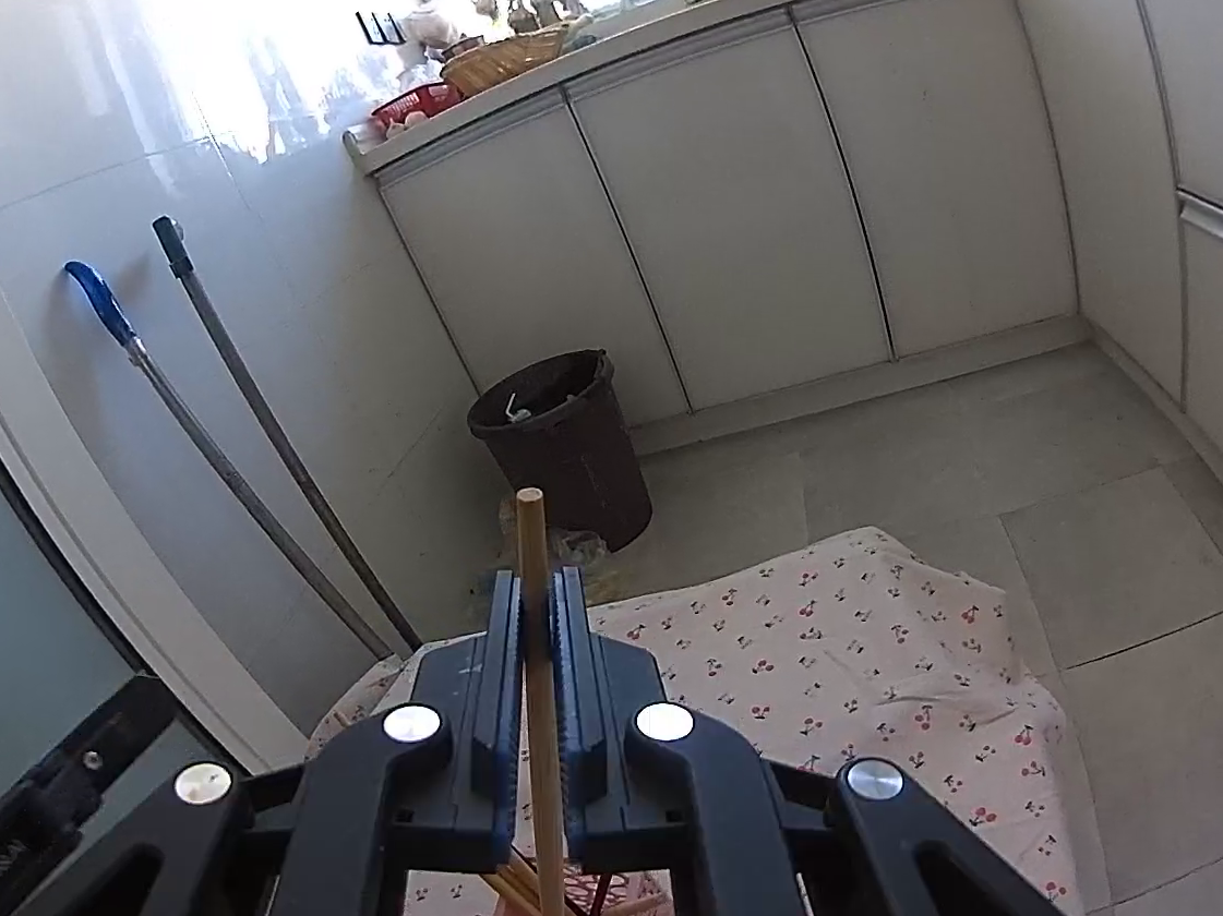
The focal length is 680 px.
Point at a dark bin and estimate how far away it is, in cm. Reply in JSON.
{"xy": [573, 450], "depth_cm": 104.5}
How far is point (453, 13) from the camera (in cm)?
148.6
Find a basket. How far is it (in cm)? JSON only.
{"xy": [512, 57], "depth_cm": 109.9}
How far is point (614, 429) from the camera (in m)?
1.087
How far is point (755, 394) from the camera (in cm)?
121.7
